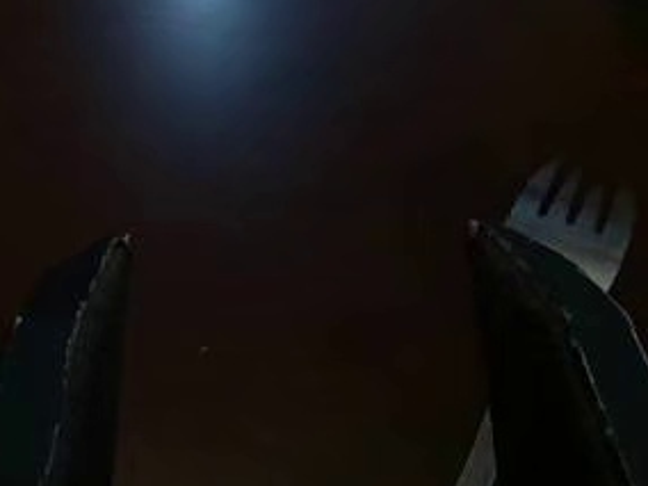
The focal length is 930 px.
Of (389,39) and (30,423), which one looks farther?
(389,39)

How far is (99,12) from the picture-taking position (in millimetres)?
268

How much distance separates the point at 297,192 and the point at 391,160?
27mm

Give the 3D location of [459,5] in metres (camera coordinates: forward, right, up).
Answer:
(0.288, 0.042, 0.073)

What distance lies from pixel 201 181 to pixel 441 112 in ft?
0.228

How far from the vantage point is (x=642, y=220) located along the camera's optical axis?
0.233m

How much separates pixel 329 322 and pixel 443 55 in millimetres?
102

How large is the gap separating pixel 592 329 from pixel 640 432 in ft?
0.039

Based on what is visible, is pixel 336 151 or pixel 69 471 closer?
pixel 69 471

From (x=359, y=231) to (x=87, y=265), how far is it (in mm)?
132

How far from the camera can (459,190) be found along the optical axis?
236 mm

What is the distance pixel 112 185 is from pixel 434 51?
10.5cm

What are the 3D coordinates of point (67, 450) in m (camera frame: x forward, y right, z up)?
(0.074, -0.020, -0.016)

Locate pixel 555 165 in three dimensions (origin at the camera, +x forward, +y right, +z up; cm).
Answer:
(24.2, 5.8, 2.0)

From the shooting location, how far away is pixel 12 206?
0.217 m

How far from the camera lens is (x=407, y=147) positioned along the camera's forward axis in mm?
244

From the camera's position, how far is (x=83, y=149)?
0.759 feet

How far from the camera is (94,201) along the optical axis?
22.0 centimetres

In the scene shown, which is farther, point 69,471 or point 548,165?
point 548,165

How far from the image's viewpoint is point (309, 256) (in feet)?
0.711

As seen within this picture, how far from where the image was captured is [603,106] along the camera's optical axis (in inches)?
10.24
